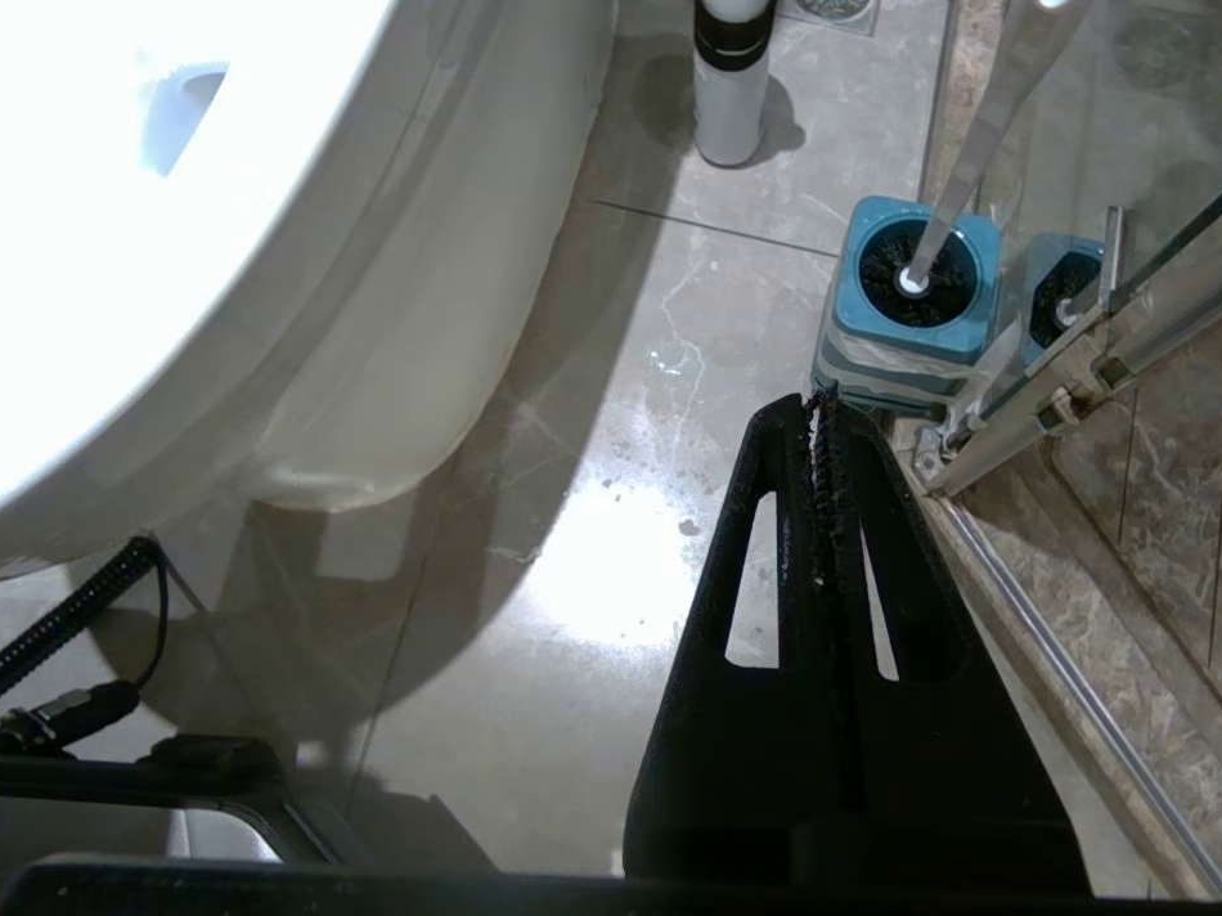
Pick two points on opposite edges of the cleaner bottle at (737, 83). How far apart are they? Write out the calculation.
True size ≈ 5.5 cm
Edge pixels: (693, 83), (767, 83)
Apparent size = 767 - 693 = 74 px
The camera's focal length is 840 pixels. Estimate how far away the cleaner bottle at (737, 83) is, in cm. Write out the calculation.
Depth = focal length * true size / apparent size = 840 * 5.5 / 74 = 62.4 cm
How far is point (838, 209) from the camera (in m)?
0.712
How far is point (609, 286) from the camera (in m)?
0.683
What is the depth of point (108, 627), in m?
0.614
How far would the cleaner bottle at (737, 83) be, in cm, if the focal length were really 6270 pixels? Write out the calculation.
Depth = focal length * true size / apparent size = 6270 * 5.5 / 74 = 466.0 cm
